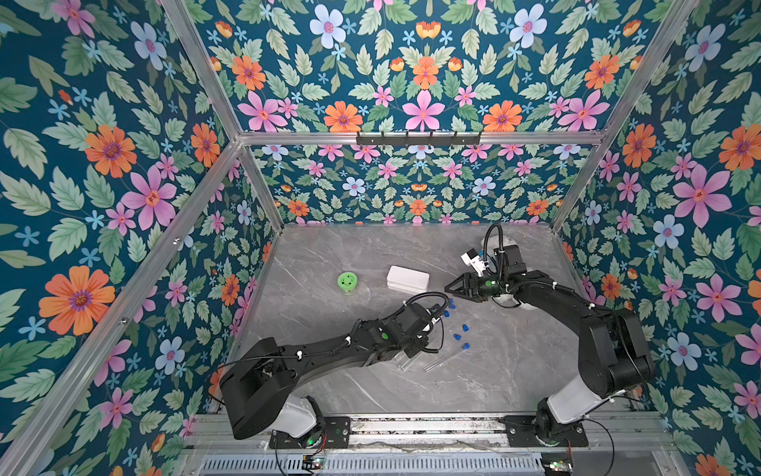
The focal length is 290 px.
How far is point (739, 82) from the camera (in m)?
0.591
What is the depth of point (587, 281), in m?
1.083
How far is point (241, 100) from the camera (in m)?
0.872
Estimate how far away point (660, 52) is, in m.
0.756
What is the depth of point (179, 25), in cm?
71.0
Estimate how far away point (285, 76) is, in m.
0.816
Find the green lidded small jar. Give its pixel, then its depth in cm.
(347, 281), 99.3 cm
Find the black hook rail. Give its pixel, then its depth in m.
(455, 139), 0.934 m
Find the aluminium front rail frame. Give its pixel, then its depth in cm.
(661, 435), 75.6 cm
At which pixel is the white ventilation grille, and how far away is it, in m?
(437, 463), 0.714 m
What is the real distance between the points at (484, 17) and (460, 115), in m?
0.246
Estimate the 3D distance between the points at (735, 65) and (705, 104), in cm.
7.7
